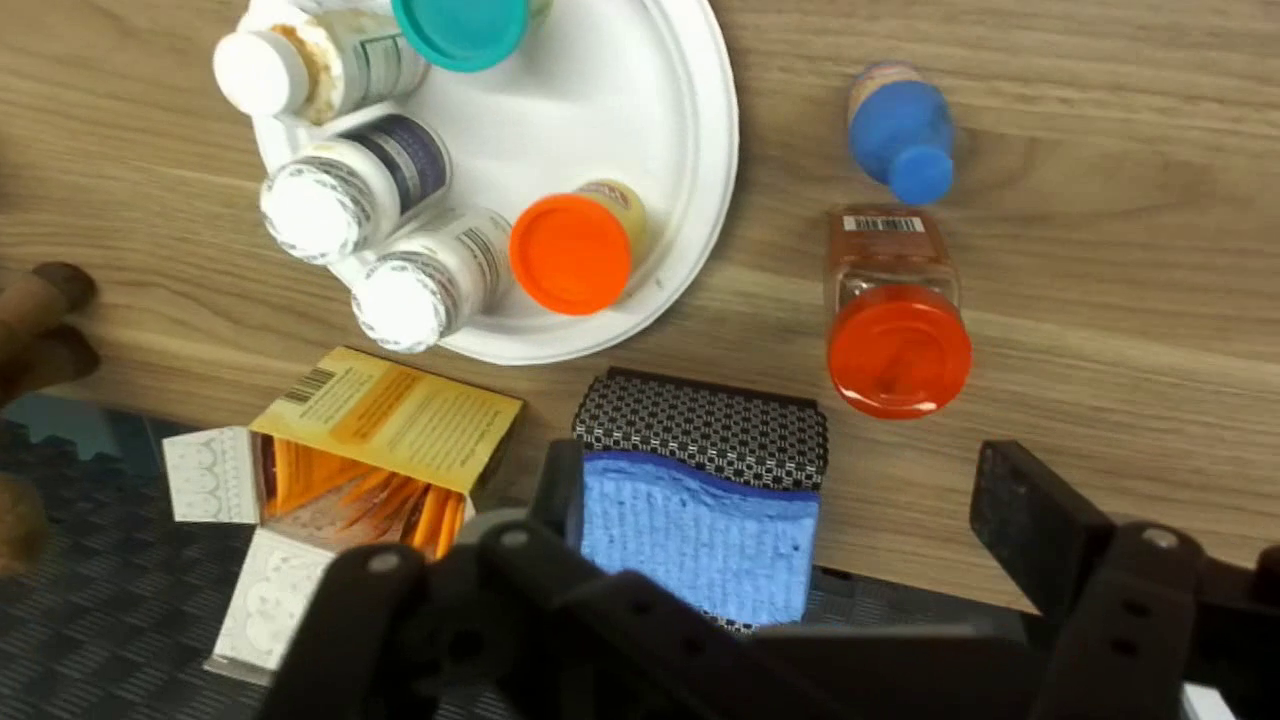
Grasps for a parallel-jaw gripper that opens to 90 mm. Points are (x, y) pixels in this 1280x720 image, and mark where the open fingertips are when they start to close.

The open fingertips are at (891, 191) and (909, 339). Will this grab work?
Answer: No

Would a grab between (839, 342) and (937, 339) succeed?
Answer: No

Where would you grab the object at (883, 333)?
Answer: [[794, 320], [986, 328]]

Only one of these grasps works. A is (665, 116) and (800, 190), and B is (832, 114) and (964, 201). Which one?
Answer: B

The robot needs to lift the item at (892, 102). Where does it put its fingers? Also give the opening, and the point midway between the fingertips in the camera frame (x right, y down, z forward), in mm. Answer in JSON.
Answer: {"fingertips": [[838, 171], [975, 99]], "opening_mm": 43, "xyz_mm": [80, -70, 226]}

